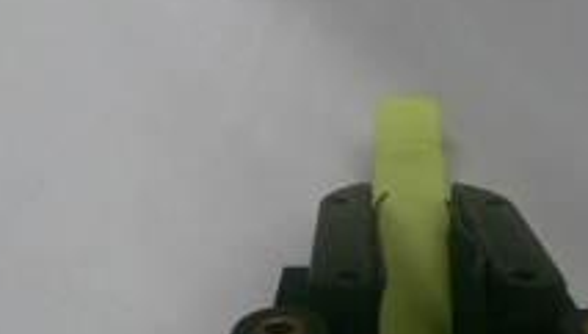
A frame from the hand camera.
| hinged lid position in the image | can't see any hinged lid |
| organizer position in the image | no organizer in view |
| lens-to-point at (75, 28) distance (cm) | 15.5 |
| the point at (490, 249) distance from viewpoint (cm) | 7.7 |
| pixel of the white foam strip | not found |
